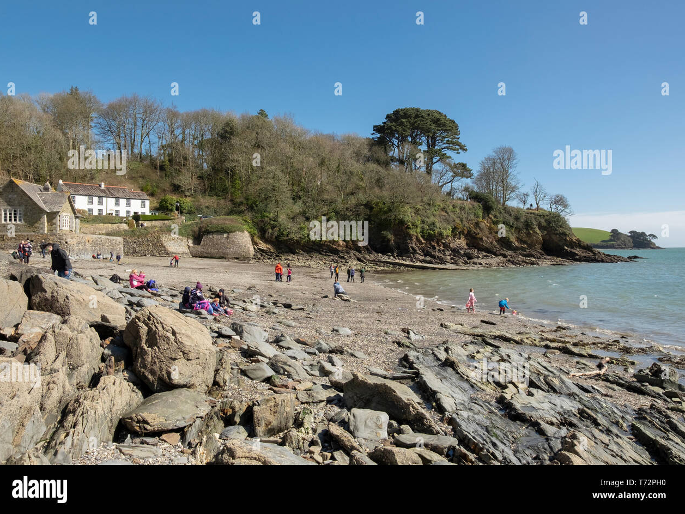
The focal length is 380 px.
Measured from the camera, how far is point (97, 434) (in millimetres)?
4730

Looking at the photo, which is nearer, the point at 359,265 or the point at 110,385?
the point at 110,385

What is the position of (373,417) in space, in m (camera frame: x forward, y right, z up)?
(5.76, 0.47, -2.45)

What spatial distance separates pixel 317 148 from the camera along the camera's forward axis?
5793 cm

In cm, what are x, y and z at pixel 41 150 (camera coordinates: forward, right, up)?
(4838, -3890, 1373)

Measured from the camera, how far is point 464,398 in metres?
7.27

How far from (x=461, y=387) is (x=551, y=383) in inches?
92.5

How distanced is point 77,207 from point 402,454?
54.5m

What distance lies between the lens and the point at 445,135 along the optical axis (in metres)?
64.4

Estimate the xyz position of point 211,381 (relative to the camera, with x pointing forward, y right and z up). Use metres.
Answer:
(6.29, -2.19, -2.07)

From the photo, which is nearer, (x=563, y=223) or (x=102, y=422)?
(x=102, y=422)

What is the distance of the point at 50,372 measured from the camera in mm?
5573

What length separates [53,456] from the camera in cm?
426

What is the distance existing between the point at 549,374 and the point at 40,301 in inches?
454

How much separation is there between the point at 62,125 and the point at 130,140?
11.2 meters

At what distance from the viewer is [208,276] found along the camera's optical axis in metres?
29.0

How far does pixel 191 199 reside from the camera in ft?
188

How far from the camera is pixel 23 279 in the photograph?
320 inches

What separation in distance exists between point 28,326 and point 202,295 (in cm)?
591

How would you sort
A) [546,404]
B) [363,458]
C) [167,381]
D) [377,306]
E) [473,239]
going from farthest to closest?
1. [473,239]
2. [377,306]
3. [546,404]
4. [167,381]
5. [363,458]

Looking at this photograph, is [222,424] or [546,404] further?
[546,404]

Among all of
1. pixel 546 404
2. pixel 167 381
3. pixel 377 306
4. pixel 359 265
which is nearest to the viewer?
pixel 167 381

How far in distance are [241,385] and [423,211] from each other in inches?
2022
